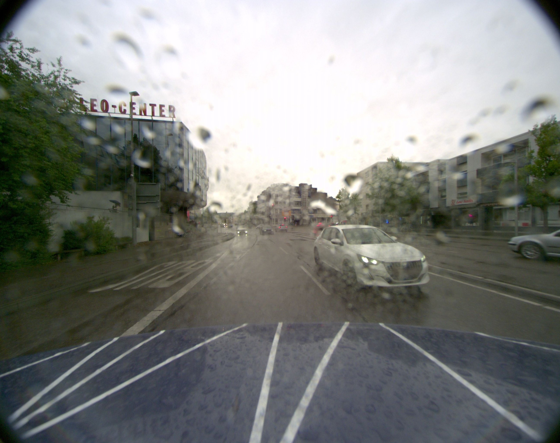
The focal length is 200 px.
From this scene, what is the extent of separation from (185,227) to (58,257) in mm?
20503

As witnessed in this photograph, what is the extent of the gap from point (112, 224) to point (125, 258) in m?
6.39

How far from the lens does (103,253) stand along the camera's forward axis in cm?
1201

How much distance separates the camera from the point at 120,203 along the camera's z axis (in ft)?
62.0

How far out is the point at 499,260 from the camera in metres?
7.45

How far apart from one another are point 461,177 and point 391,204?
7981mm

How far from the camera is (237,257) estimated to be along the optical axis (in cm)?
1044

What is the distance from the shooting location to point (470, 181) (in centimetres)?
2279

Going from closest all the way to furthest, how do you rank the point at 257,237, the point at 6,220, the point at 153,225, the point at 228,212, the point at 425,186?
1. the point at 6,220
2. the point at 153,225
3. the point at 257,237
4. the point at 425,186
5. the point at 228,212

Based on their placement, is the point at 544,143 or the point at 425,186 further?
the point at 425,186

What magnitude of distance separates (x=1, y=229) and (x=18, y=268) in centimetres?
159

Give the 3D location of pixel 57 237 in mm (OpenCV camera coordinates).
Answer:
(-12133, 735, 10687)

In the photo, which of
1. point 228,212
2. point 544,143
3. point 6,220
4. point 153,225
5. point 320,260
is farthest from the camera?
point 228,212

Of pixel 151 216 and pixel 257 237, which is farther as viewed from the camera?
pixel 257 237

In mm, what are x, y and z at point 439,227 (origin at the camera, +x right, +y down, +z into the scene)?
(22883, 607, 28357)

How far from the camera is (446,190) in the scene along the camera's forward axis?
26321mm

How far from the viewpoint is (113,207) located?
55.3ft

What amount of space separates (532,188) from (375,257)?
17.9 metres

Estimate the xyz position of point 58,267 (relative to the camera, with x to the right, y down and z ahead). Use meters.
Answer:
(-9.78, 1.90, 8.65)

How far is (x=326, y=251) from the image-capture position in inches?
236

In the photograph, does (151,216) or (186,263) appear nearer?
(186,263)

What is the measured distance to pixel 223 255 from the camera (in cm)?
1123

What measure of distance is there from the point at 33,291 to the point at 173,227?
21.0m
